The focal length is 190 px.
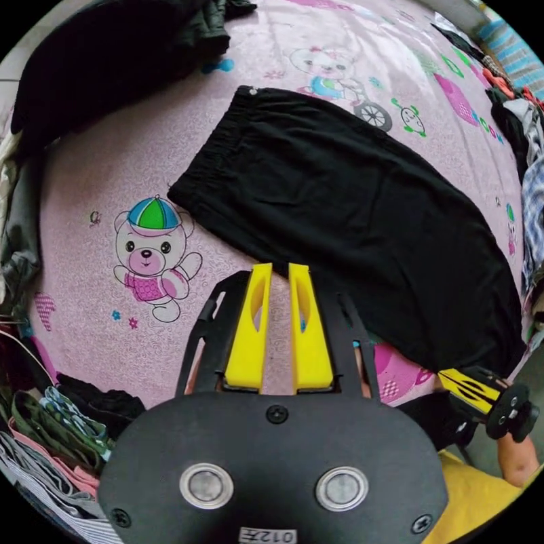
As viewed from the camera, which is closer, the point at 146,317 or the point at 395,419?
the point at 395,419

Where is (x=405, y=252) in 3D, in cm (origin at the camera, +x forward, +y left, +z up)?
(22.3, -18.3, 2.6)

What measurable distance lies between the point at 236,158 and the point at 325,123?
0.127m

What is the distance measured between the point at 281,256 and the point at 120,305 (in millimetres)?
239

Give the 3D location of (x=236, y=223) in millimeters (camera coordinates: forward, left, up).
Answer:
(212, 41, 56)

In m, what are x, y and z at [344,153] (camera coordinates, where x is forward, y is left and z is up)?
(0.206, -0.093, 0.151)

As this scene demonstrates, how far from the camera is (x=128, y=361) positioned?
9.11 inches

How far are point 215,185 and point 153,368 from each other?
272 mm

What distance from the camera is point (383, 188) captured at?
214mm

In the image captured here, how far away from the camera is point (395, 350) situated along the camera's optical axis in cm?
24.6

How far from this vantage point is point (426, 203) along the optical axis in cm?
21.7

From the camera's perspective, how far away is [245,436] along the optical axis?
0.135 feet

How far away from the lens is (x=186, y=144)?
20.0cm

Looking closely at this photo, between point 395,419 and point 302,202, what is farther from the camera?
point 302,202

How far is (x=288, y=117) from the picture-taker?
197mm

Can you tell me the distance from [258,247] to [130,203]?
0.187 metres

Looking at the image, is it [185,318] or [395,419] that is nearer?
[395,419]

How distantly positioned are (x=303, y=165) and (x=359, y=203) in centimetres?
8.3

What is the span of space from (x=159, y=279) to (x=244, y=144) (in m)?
0.198

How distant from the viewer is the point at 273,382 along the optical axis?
0.238 m

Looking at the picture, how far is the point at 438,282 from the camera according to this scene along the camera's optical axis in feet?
0.757
